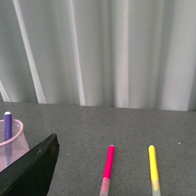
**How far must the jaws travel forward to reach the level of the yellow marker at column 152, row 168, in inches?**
7.9in

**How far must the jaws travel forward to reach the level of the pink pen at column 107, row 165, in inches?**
8.3in

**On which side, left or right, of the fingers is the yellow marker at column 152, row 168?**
right

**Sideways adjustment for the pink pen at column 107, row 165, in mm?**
left: 23mm

